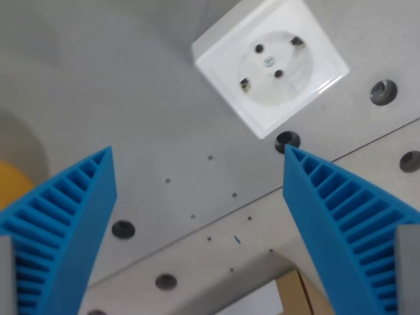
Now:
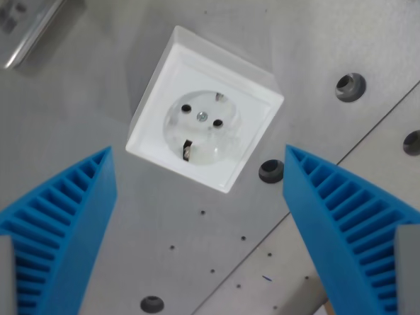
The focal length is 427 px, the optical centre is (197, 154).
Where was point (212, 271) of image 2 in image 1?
[193, 217]
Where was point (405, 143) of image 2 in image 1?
[401, 159]
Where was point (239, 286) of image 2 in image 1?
[209, 239]
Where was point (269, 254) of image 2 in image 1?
[249, 218]
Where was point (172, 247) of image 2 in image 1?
[168, 180]
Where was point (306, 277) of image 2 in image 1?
[270, 250]
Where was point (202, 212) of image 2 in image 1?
[210, 158]
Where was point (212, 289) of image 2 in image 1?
[185, 233]
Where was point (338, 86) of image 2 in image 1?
[372, 89]
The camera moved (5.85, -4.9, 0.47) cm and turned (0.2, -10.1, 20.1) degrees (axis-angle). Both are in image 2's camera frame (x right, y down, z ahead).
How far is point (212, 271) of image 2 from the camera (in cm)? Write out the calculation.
In image 1: (193, 217)
Lens distortion: small
With the camera's turn undone = (193, 217) rotated by (-0.2, 10.1, -20.1) degrees = (290, 204)
Disparity in x = 290 − 212 = 78 px
Pixels from centre = 290 − 197 = 93 px
Depth = (focal length × move right − pixels from centre × move ahead) / disparity = (427 × 5.85 − 93 × 0.47) / 78 = (2497.95 − 43.71) / 78 = 2454.24 / 78 = 31.5 cm
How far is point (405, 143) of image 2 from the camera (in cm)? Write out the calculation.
In image 1: (401, 159)
Lens distortion: small
With the camera's turn undone = (401, 159) rotated by (-0.2, 10.1, -20.1) degrees = (489, 69)
Disparity in x = 489 − 405 = 84 px
Pixels from centre = 489 − 197 = 292 px
Depth = (focal length × move right − pixels from centre × move ahead) / disparity = (427 × 5.85 − 292 × 0.47) / 84 = (2497.95 − 137.24) / 84 = 2360.71 / 84 = 28.1 cm
